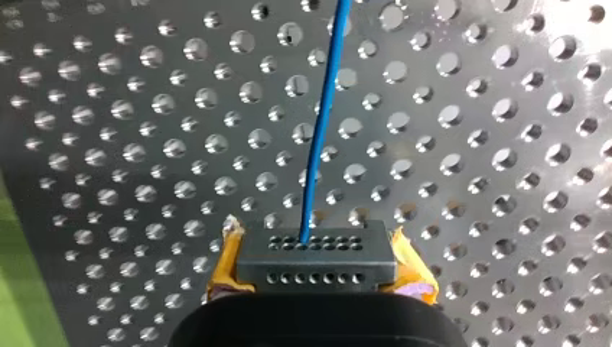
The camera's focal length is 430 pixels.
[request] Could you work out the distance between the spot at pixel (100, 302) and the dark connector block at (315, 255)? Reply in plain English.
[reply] The segment joining the spot at pixel (100, 302) and the dark connector block at (315, 255) has a length of 176 mm.
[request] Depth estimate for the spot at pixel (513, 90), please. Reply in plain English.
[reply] Judging by eye, the spot at pixel (513, 90) is 168 mm from the camera.
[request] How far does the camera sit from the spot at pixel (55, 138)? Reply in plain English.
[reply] In camera coordinates, the spot at pixel (55, 138) has a depth of 205 mm.
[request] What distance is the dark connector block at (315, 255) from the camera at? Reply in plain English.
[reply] The depth at the dark connector block at (315, 255) is 110 mm.
